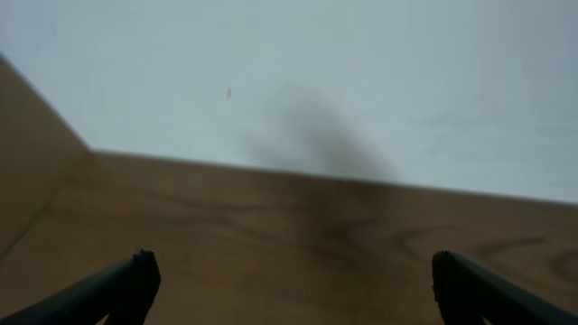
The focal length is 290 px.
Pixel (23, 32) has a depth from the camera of 0.392 metres.
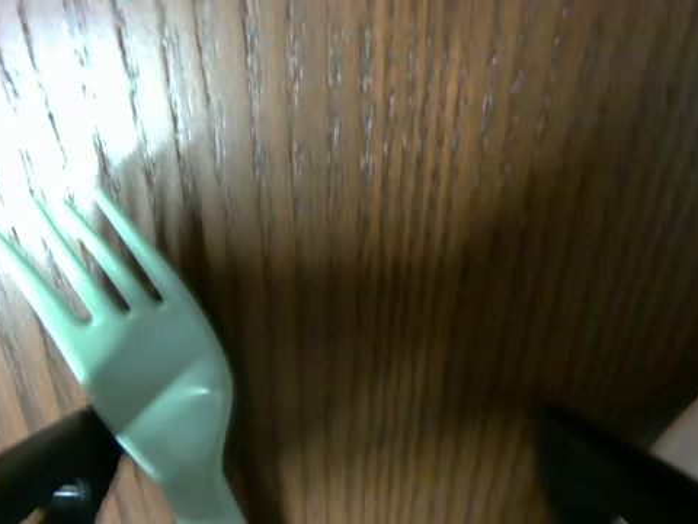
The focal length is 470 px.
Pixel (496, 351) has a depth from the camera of 0.087 metres.
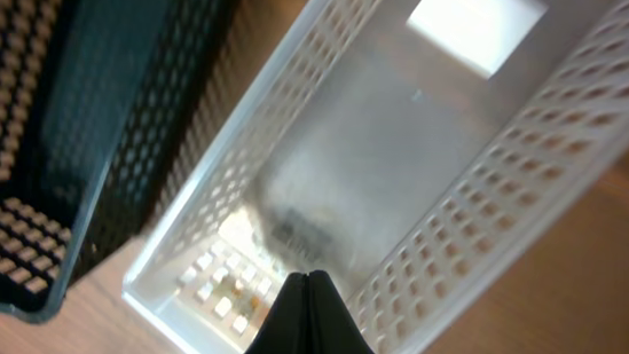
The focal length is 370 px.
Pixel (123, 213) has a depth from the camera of 0.224 metres.
